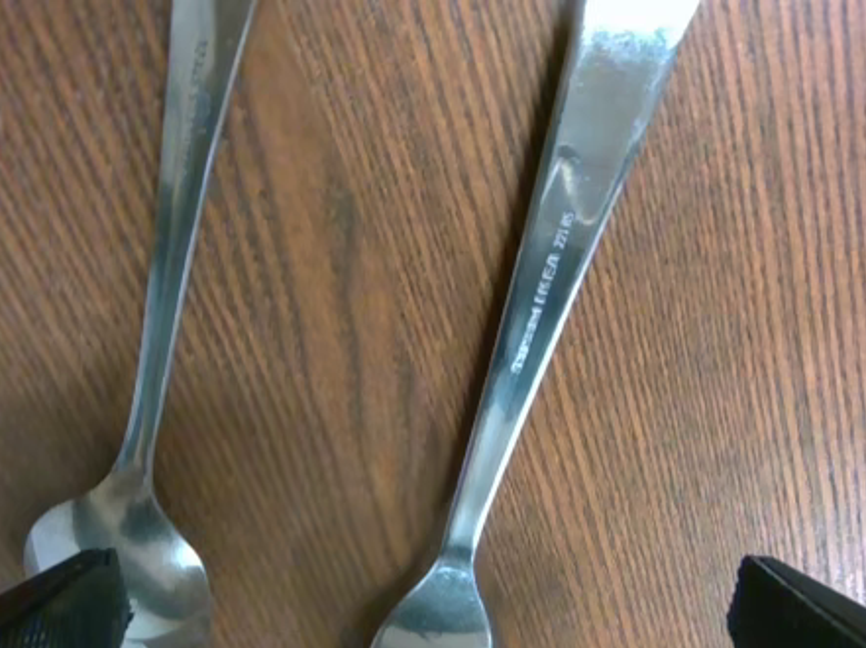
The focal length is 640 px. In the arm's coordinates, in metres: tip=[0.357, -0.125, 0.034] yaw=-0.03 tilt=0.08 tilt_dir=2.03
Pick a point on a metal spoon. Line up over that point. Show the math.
Metal spoon: pixel (108, 519)
Where the gripper would land: (428, 445)
Offset right in the picture ≈ -0.071 m
Offset up in the picture ≈ -0.019 m
Picture right, in the arm's axes = (cos(yaw), sin(yaw)) = (cos(-0.03), sin(-0.03)) = (1.000, -0.030)
Picture up, in the arm's axes = (-sin(yaw), cos(yaw)) = (0.030, 1.000)
Move = offset right × picture right + offset up × picture up = -0.071 × (1.000, -0.030) + (-0.019) × (0.030, 1.000) = (-0.072, -0.017) m
Target = tip + move = (0.357, -0.125) + (-0.072, -0.017) = (0.285, -0.142) m
Length of the move = √((-0.072)² + (-0.017)²) = 0.074 m
Lined up before moving (within 0.02 m)? 0.074 ≥ 0.02, so no
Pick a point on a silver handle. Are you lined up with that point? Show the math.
Silver handle: pixel (211, 79)
Where the gripper would land: (428, 445)
Offset right in the picture ≈ -0.039 m
Offset up in the picture ≈ 0.071 m
Picture right, in the arm's axes = (cos(yaw), sin(yaw)) = (cos(-0.03), sin(-0.03)) = (1.000, -0.030)
Picture up, in the arm's axes = (-sin(yaw), cos(yaw)) = (0.030, 1.000)
Move = offset right × picture right + offset up × picture up = -0.039 × (1.000, -0.030) + 0.071 × (0.030, 1.000) = (-0.037, 0.072) m
Target = tip + move = (0.357, -0.125) + (-0.037, 0.072) = (0.320, -0.053) m
Length of the move = √((-0.037)² + 0.072²) = 0.081 m
Lined up (within 0.02 m)? 0.081 ≥ 0.02, so no
